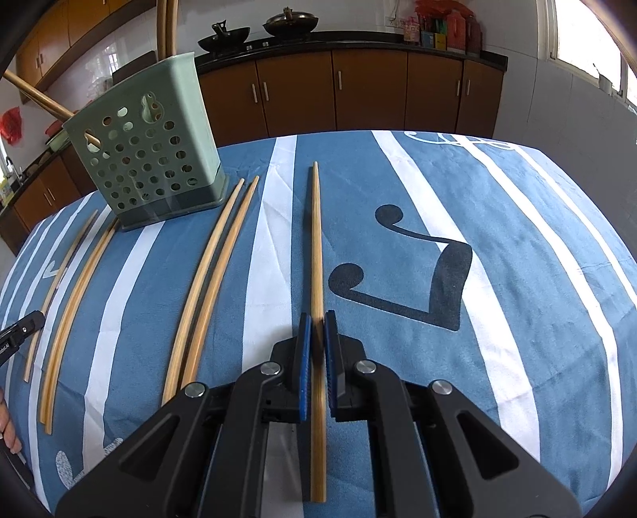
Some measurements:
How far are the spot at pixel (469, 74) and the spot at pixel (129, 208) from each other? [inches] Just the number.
65.3
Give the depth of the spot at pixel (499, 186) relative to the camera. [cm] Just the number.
20.7
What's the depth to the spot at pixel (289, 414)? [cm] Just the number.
6.6
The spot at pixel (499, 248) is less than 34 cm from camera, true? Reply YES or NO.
YES
